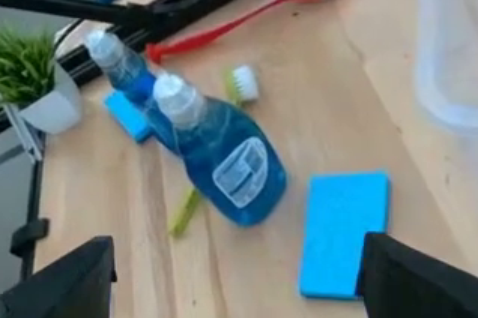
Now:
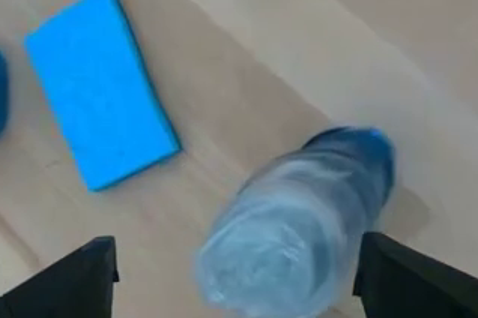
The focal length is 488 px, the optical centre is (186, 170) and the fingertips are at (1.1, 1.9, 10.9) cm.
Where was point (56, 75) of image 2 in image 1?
[320, 207]
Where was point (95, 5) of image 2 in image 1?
[373, 181]
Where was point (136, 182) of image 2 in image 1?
[333, 304]
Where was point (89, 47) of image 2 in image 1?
[354, 202]
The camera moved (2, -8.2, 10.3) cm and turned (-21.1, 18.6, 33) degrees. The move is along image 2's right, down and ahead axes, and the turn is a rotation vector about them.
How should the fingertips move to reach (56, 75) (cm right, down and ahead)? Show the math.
Same point in image 1: (320, 207)
Lens distortion: small
Without the rotation = (320, 207) rotated by (21.1, -18.6, -33) degrees = (114, -4)
Disparity in y = -4 − 75 = -79 px
Pixels from centre = -4 − 170 = -174 px
Depth = (focal length × move down − pixels from centre × move ahead) / disparity = (488 × (-8.2) − (-174) × 10.3) / (-79) = (-4001.6 − (-1792.2)) / (-79) = -2209.4 / (-79) = 28.0 cm
Right of the camera = (x − centre x) × depth / focal length = (56 − 186) × 28.0 / 488 = -7.5 cm
Down from the camera = (y − centre y) × depth / focal length = (75 − 170) × 28.0 / 488 = -5.5 cm
From the fingertips = (right, down, depth) − fingertips = (-7.5, -5.5, 28.0) − (1.1, 1.9, 10.9) = (-8.6, -7.4, 17.1) cm
Between the fingers? no
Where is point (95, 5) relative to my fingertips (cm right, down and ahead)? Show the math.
Same point in image 1: (373, 181)
Lens distortion: small
Without the rotation = (373, 181) rotated by (21.1, -18.6, -33) degrees = (145, -56)
Disparity in y = -56 − 5 = -61 px
Pixels from centre = -56 − 170 = -226 px
Depth = (focal length × move down − pixels from centre × move ahead) / disparity = (488 × (-8.2) − (-226) × 10.3) / (-61) = (-4001.6 − (-2327.8)) / (-61) = -1673.8 / (-61) = 27.4 cm
Right of the camera = (x − centre x) × depth / focal length = (95 − 186) × 27.4 / 488 = -5.1 cm
Down from the camera = (y − centre y) × depth / focal length = (5 − 170) × 27.4 / 488 = -9.3 cm
From the fingertips = (right, down, depth) − fingertips = (-5.1, -9.3, 27.4) − (1.1, 1.9, 10.9) = (-6.2, -11.2, 16.5) cm
Between the fingers? no
